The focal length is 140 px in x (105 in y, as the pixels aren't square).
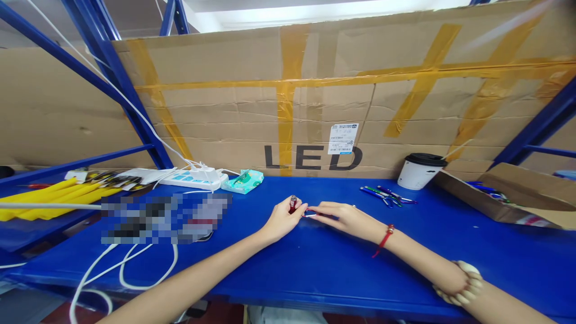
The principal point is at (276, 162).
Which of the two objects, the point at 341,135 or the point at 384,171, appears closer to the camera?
the point at 341,135

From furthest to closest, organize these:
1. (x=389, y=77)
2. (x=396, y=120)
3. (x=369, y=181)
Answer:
(x=369, y=181), (x=396, y=120), (x=389, y=77)

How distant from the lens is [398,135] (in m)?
0.421

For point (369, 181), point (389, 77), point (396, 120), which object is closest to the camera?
point (389, 77)

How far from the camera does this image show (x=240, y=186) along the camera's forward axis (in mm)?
445

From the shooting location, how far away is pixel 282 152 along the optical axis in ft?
1.638

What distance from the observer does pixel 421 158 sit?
16.05 inches

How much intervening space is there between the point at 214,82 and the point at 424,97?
21.78 inches

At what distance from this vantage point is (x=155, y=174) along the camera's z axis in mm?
500

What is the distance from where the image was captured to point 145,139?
0.476 meters

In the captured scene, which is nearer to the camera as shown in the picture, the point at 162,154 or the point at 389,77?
the point at 389,77

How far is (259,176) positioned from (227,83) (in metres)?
0.380

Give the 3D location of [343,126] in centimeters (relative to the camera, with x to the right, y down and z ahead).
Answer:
(19.8, -14.2, 42.2)

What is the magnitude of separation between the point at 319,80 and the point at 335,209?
1.353 feet

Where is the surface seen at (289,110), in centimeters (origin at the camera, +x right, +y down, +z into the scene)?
(3.8, -19.9, 41.2)

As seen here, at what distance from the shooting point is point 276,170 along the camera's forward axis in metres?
0.549

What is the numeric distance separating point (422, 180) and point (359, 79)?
16.41 inches

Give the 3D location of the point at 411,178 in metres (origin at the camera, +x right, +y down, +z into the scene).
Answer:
(0.415, 0.066, 0.435)

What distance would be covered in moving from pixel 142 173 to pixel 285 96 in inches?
24.14

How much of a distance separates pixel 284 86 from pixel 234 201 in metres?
0.448

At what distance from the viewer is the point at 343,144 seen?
459 millimetres

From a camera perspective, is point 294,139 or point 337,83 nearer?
point 337,83

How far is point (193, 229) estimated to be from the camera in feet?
0.902
